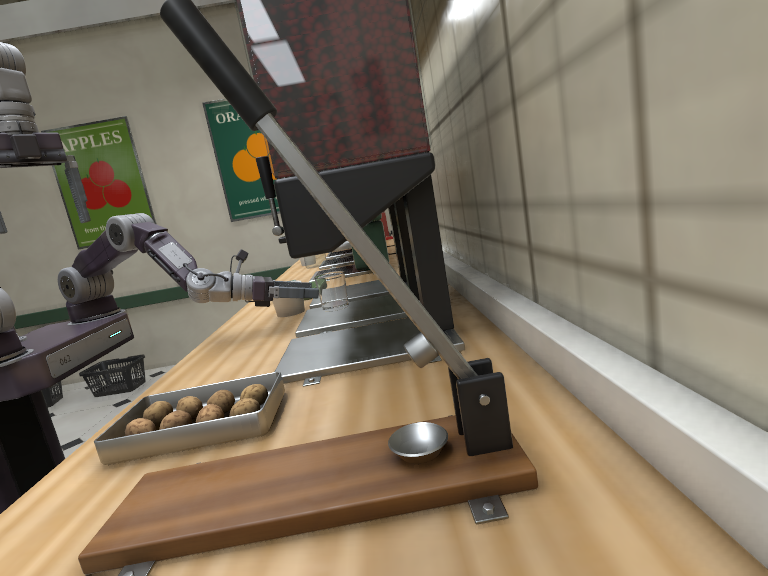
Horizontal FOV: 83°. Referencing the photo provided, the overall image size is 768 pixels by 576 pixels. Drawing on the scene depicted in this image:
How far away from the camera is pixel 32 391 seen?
3.000 ft

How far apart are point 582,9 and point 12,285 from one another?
5.067m

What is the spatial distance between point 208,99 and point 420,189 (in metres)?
3.719

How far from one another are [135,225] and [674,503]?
1.151 meters

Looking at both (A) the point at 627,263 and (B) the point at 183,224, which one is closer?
(A) the point at 627,263

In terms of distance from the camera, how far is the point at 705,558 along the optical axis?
0.289 metres

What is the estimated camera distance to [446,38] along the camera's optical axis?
0.988 meters

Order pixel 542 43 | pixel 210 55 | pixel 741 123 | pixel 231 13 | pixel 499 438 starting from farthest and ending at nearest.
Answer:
pixel 231 13
pixel 542 43
pixel 499 438
pixel 210 55
pixel 741 123

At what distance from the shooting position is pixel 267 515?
1.242 feet

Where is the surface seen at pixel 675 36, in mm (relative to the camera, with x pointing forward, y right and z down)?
(330, 220, -190)

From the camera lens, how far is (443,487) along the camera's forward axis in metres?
0.375

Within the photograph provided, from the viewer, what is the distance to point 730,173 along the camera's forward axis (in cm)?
30.3

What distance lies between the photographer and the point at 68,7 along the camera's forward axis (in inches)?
140.57

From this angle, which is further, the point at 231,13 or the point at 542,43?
the point at 231,13

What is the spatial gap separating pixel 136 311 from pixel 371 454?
432.2 cm

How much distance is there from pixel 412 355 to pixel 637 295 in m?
0.238

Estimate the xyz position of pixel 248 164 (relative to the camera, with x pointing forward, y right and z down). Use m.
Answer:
(3.888, -1.206, -1.100)

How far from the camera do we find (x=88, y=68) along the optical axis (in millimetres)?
3697

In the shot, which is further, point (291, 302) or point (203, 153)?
point (203, 153)

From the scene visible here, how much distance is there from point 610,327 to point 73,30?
476.9 centimetres

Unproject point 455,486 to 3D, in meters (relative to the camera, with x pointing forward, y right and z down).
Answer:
(0.375, 0.061, 0.171)

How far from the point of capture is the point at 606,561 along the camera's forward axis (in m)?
0.300

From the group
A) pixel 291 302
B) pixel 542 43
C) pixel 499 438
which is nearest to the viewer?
pixel 499 438
